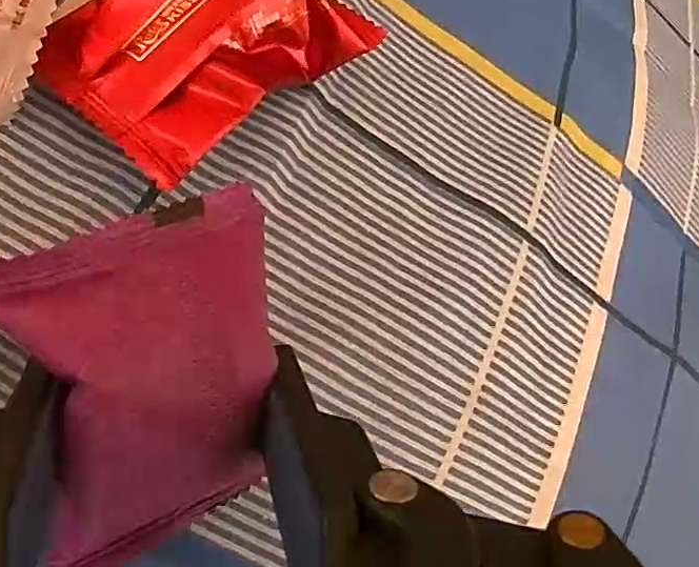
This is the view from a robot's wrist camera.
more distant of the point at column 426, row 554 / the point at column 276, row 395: point at column 276, row 395
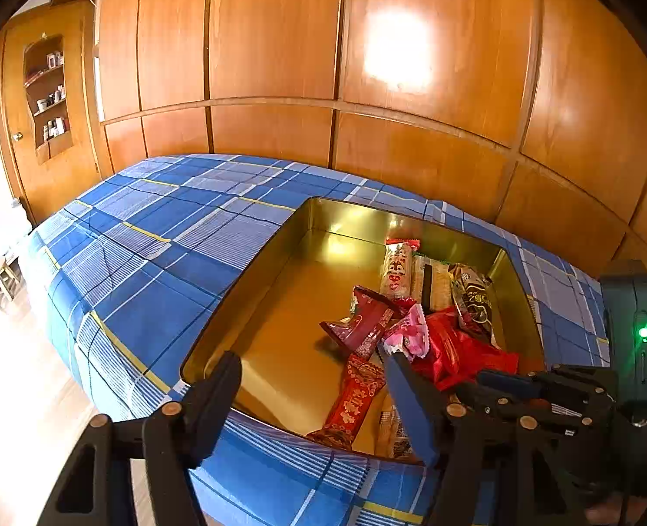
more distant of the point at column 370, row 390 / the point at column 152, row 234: point at column 152, row 234
